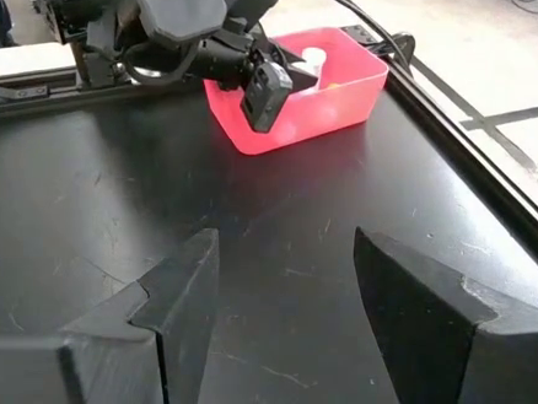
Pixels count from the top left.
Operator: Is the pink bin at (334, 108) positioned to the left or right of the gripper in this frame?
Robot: Right, no doubt.
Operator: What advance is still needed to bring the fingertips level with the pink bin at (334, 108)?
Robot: Looks like 13.1 in.
